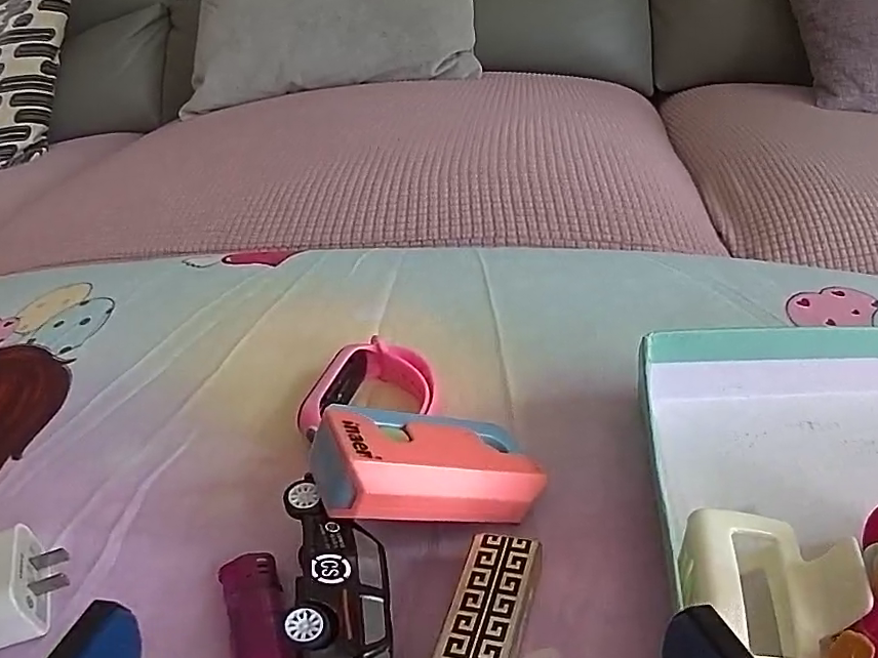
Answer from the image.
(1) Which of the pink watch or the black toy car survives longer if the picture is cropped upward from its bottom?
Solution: the pink watch
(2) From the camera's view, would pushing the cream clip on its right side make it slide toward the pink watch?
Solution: yes
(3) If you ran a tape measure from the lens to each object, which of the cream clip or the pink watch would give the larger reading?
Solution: the pink watch
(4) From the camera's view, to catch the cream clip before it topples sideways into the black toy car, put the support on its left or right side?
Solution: left
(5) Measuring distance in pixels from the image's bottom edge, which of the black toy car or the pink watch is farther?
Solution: the pink watch
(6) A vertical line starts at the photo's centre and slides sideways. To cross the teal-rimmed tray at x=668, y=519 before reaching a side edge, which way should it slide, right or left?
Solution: right
